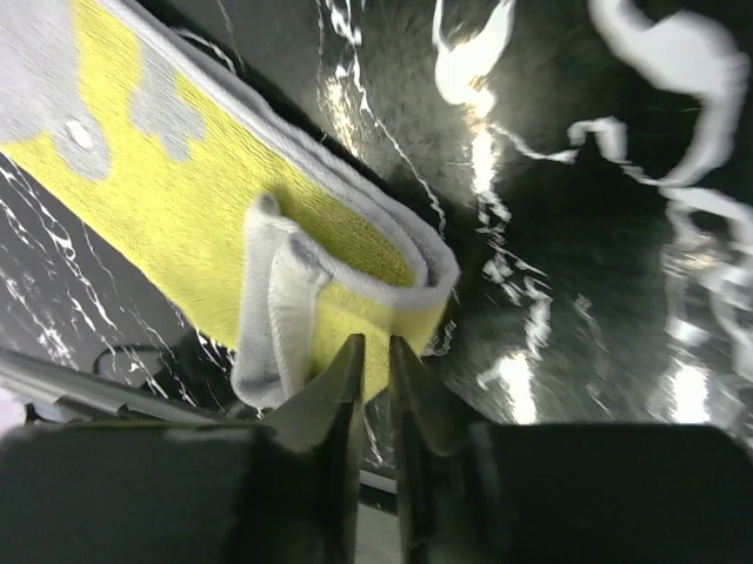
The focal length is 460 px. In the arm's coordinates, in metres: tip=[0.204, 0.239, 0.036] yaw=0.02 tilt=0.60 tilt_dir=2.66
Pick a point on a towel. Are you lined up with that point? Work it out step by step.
Towel: pixel (280, 253)
Going straight down, the gripper lands at: (386, 335)
Gap right in the image ≈ -0.046 m
Gap up in the image ≈ 0.017 m
Image right, in the arm's axes = (cos(yaw), sin(yaw)) = (cos(0.02), sin(0.02)) = (1.000, 0.020)
Image up, in the arm's axes = (-sin(yaw), cos(yaw)) = (-0.020, 1.000)
Move = gap right * image right + gap up * image up = -0.046 * (1.000, 0.020) + 0.017 * (-0.020, 1.000) = (-0.046, 0.016) m
Goal = tip + move = (0.204, 0.239) + (-0.046, 0.016) = (0.158, 0.255) m
Length of the move = sqrt((-0.046)^2 + 0.016^2) = 0.049 m
Lined up (within 0.02 m)? 0.049 >= 0.02, so no
